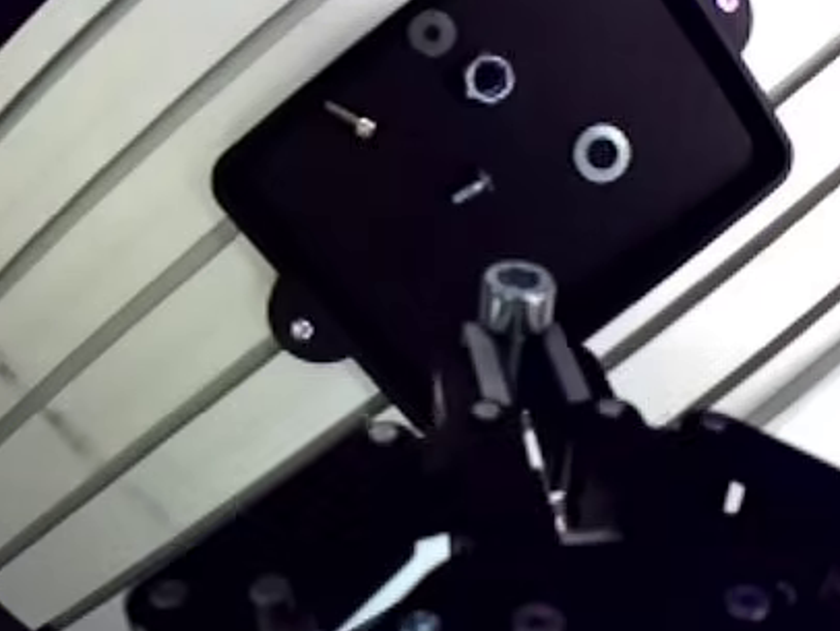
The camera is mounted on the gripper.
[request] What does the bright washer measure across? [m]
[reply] ~0.025 m
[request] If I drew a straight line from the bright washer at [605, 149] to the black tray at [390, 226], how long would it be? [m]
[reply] ~0.093 m
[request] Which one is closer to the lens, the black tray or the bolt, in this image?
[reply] the bolt
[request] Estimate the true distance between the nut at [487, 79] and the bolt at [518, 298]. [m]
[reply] ~0.158 m
